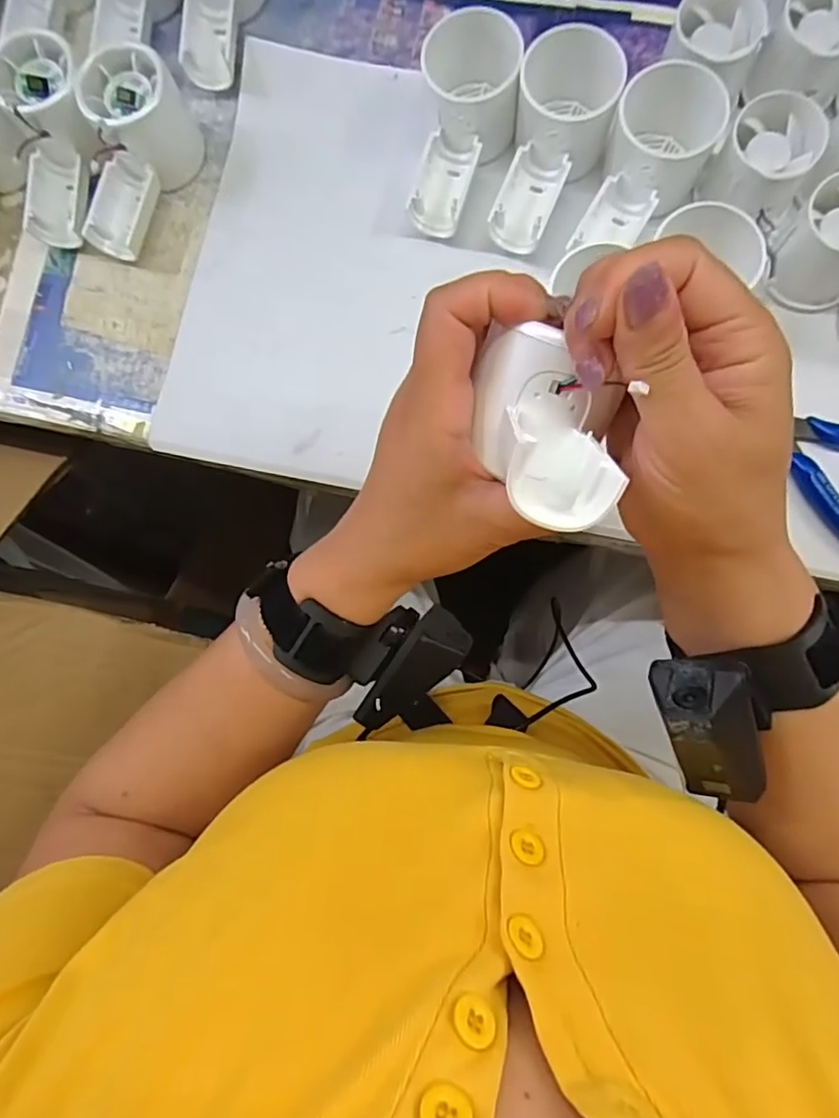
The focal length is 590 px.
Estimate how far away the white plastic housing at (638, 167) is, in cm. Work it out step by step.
Opposite edges: (693, 62), (626, 247)
Physical span ≈ 11.9 cm
Apparent span = √((693 - 626)² + (247 - 62)²) = 197 px
Depth = focal length · physical span / apparent span = 590 · 11.9 / 197 = 35.6 cm
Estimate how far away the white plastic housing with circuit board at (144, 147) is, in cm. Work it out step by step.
Opposite edges: (126, 41), (139, 258)
Physical span ≈ 14.1 cm
Apparent span = √((139 - 126)² + (258 - 41)²) = 217 px
Depth = focal length · physical span / apparent span = 590 · 14.1 / 217 = 38.3 cm
